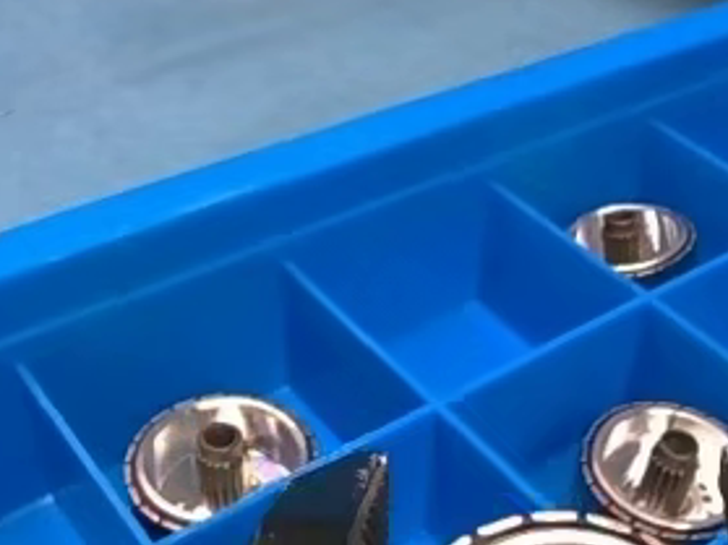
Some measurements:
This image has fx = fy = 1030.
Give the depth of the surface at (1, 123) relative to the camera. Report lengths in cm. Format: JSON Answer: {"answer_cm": 37}
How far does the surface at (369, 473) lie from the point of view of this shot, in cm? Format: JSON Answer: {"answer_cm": 10}
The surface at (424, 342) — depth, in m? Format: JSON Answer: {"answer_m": 0.25}
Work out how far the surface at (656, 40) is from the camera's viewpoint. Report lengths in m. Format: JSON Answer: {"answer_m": 0.27}
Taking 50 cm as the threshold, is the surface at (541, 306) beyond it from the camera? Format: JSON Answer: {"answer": false}
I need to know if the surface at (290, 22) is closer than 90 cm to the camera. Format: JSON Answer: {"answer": true}
